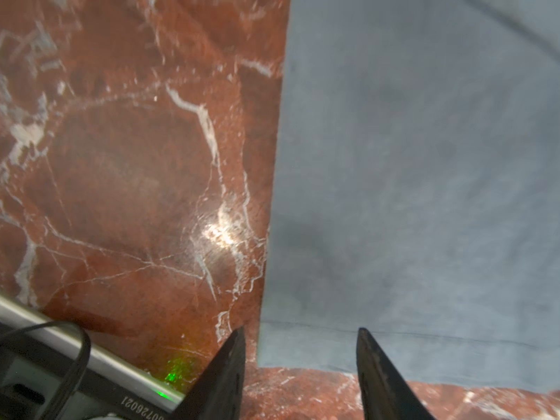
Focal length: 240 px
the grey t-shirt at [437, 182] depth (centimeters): 11.6
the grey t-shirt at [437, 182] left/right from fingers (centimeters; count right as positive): 6.9
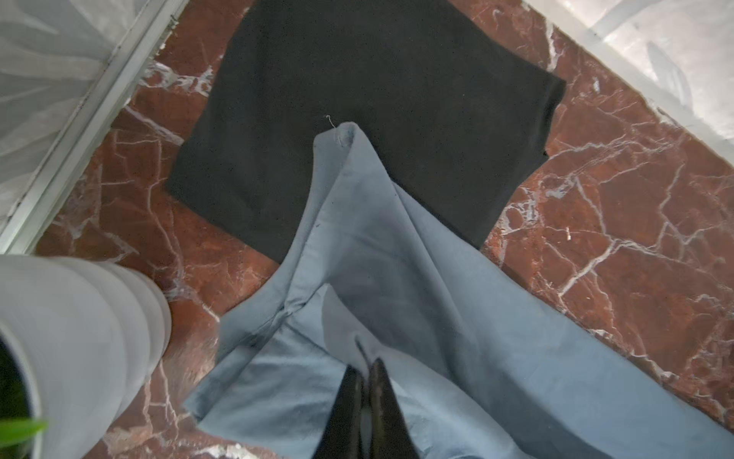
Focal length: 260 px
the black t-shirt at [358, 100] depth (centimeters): 20.0
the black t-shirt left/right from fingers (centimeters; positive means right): -0.3
